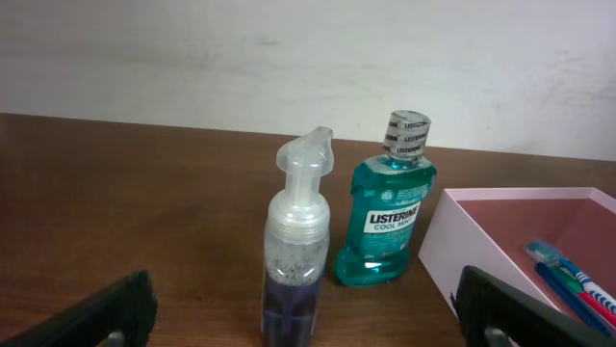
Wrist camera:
Give the depth of the mouthwash bottle located at 387,226 relative to the camera.
A: 165 millimeters B: 272 millimeters
B
What's the distance from my viewpoint to point 362,28?
A: 232 millimeters B: 352 millimeters C: 806 millimeters D: 532 millimeters
D
What's the depth to point 88,277?
A: 292 millimeters B: 187 millimeters C: 455 millimeters
A
Find the distance between point 92,279 and the camera.
A: 179 millimeters B: 474 millimeters C: 291 millimeters
C
Do you think point 192,93 or point 353,276 is closer to the camera?
A: point 353,276 B: point 192,93
A
Tell me how far into the scene point 566,94 sits, measured from the camera.
A: 1349 millimeters B: 901 millimeters C: 601 millimeters
C
Estimate the distance that separates point 566,94 and the mouthwash bottle located at 387,226.
A: 173 millimeters B: 95 millimeters C: 579 millimeters D: 316 millimeters
C
